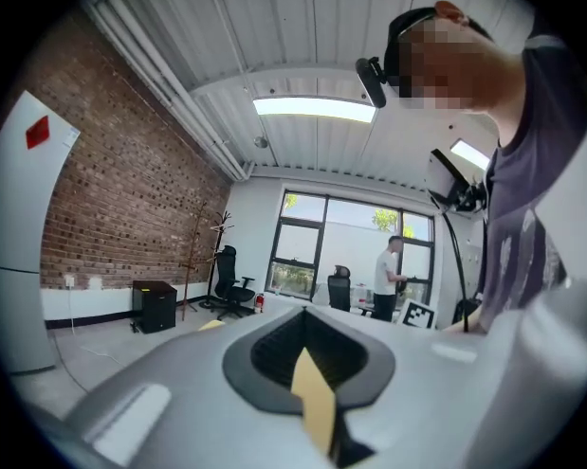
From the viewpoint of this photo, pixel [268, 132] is 1869 mm away.
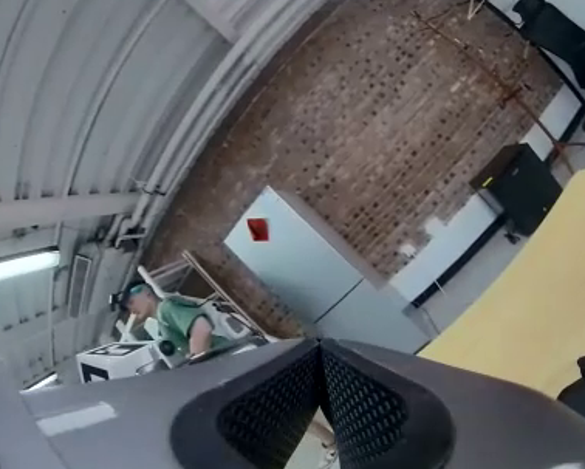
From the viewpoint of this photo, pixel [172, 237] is 2594 mm away.
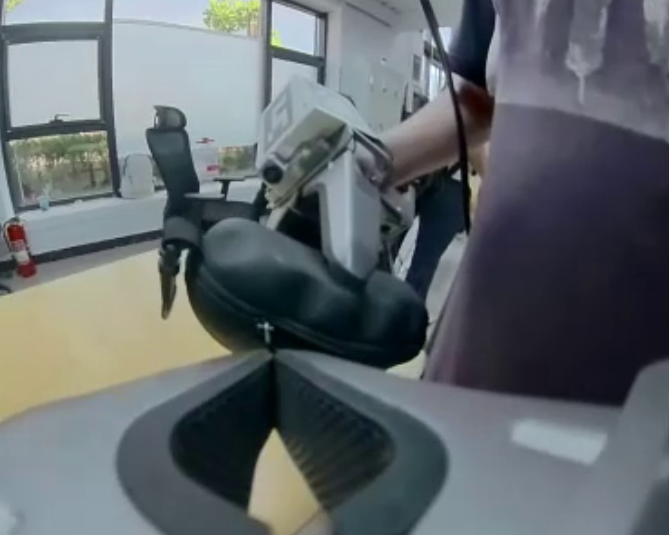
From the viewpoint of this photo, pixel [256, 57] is 2209 mm away.
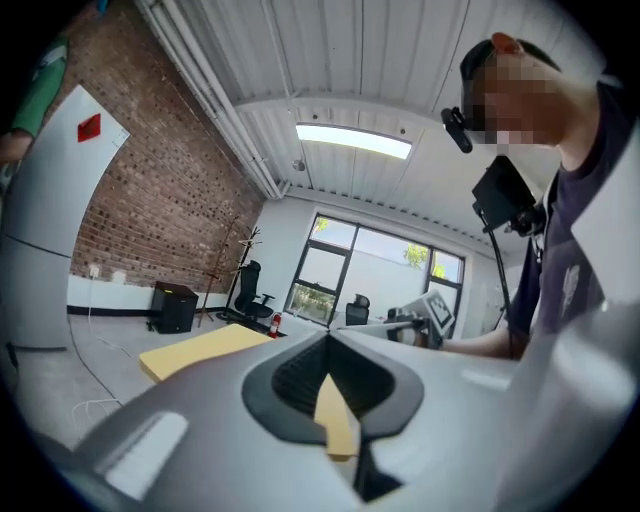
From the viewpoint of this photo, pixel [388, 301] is 2590 mm away.
